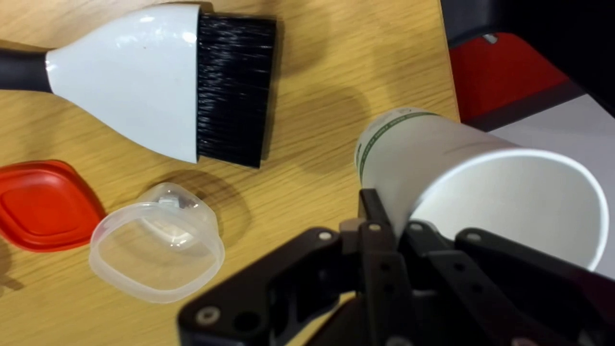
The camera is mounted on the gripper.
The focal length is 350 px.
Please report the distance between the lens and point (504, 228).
Its depth is about 7.2in.

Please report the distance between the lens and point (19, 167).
Its depth is about 13.9in.

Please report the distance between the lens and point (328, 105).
Its depth is about 14.1in.

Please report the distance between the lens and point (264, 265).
Its depth is about 4.1in.

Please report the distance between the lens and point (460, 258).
Its depth is about 4.0in.

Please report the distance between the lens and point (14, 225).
Its depth is about 15.1in.

